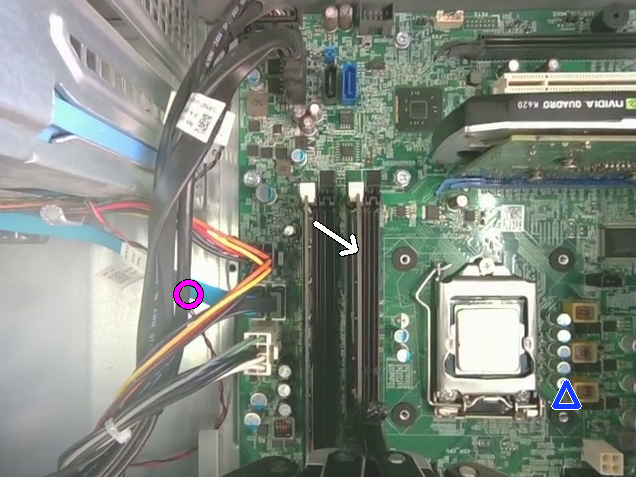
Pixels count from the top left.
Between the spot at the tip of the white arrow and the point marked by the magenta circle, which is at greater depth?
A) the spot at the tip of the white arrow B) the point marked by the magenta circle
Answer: A
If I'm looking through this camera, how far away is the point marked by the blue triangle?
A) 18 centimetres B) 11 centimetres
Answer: A
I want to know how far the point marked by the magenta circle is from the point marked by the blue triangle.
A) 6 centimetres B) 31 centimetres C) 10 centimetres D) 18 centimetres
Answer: D
